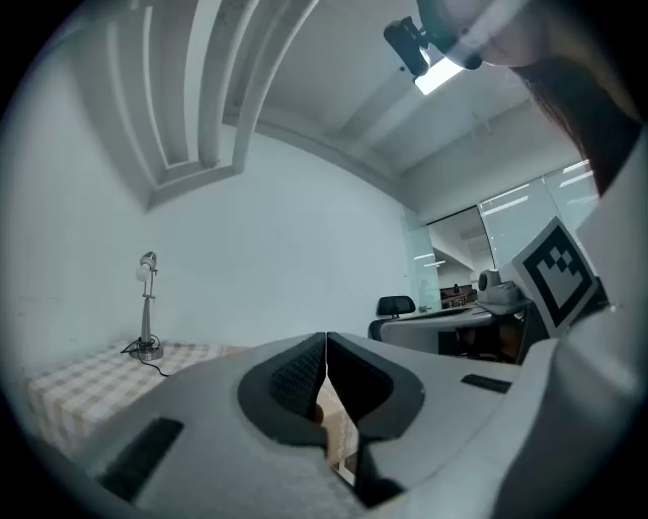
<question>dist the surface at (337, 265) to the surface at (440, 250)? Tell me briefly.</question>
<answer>My estimate is 351 cm.</answer>
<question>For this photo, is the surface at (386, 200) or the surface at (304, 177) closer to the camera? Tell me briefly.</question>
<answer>I'd say the surface at (304, 177).</answer>
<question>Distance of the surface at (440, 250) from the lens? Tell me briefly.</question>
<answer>Its depth is about 327 cm.</answer>
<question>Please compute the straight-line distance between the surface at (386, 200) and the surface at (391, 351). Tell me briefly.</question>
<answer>roughly 217 cm</answer>
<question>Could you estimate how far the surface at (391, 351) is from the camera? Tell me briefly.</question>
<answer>7 cm.</answer>
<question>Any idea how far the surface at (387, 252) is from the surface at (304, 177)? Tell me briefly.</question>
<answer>I get 114 cm.</answer>
